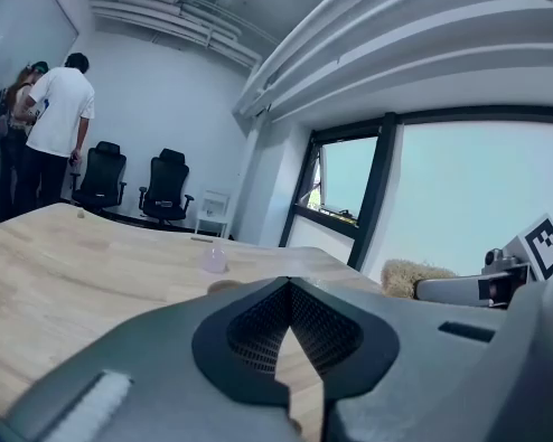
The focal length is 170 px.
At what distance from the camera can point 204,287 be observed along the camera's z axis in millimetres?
424

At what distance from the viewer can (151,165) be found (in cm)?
186.3

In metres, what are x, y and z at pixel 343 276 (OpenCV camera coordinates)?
(0.289, 0.254, 0.709)

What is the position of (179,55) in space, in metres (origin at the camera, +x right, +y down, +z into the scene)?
(-1.500, -2.337, 1.600)

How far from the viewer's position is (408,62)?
51.1cm

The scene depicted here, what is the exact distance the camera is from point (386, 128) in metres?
0.949

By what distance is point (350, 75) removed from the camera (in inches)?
33.11

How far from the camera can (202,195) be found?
2398mm

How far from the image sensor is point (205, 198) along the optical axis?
2384 millimetres

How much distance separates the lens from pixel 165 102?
1783mm

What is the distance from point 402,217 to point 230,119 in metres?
2.547

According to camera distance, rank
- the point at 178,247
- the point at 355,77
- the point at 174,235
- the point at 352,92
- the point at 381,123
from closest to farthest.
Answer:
the point at 178,247 < the point at 174,235 < the point at 355,77 < the point at 352,92 < the point at 381,123

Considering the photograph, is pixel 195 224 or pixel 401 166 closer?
pixel 401 166

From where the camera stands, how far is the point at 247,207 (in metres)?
2.359

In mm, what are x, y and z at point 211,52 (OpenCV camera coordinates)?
(-1084, -2532, 1763)

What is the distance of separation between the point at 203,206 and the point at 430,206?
2.550 m

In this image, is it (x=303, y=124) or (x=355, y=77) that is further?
(x=303, y=124)

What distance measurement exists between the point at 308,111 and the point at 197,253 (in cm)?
153.4

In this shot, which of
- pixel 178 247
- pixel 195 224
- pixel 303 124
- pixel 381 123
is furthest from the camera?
pixel 195 224

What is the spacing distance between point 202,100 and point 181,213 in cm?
164.0

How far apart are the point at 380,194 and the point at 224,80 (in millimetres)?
2679

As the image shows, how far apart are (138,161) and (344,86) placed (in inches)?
100.33

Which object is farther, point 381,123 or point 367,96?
point 381,123
